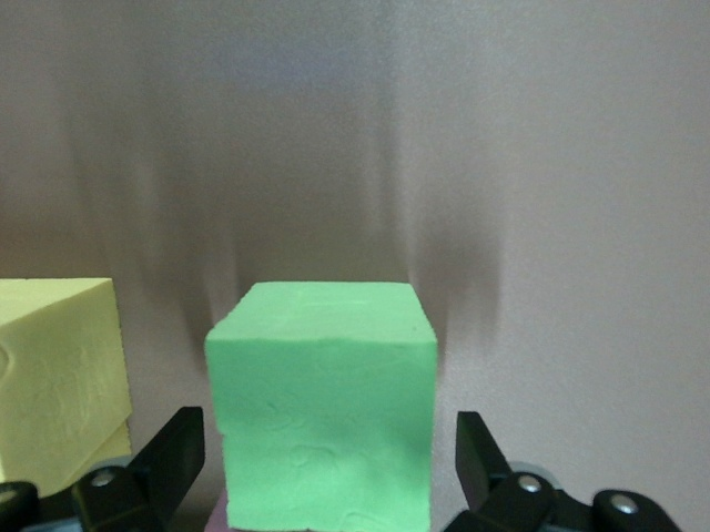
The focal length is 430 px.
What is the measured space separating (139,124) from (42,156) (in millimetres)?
39

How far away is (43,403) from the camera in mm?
132

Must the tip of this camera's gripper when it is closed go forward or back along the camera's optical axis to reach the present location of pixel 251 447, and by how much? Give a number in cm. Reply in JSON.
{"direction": "back", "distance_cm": 5.3}

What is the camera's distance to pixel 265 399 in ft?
0.355

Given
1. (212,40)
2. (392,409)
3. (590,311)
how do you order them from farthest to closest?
(590,311), (212,40), (392,409)

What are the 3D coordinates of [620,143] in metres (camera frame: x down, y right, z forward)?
(-0.046, 0.095, 0.154)

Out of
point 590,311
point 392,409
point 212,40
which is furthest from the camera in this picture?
point 590,311

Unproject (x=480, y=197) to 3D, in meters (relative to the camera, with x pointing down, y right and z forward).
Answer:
(-0.027, 0.045, 0.159)

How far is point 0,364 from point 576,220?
0.190 metres

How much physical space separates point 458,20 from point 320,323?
113 mm

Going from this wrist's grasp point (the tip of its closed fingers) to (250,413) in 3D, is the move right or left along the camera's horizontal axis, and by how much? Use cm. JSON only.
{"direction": "left", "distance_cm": 1.7}

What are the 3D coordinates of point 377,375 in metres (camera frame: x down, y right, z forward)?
(0.026, 0.005, 0.107)

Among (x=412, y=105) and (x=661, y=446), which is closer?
(x=412, y=105)

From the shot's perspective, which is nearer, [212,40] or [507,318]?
[212,40]

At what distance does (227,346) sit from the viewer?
10.5cm

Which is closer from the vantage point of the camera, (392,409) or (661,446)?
(392,409)

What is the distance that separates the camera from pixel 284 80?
15.1cm

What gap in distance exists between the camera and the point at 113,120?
15.5 centimetres

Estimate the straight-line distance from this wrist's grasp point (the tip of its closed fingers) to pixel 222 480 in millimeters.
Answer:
63

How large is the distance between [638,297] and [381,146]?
0.116 meters

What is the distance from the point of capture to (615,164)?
15.6cm

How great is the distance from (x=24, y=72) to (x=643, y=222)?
0.232 meters

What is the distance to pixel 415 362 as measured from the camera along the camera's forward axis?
106 millimetres

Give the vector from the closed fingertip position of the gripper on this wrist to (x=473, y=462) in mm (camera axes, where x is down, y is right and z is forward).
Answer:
(-5, 45, -37)

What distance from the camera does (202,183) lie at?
0.159m

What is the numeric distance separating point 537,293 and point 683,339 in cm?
6.4

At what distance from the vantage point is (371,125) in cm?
15.4
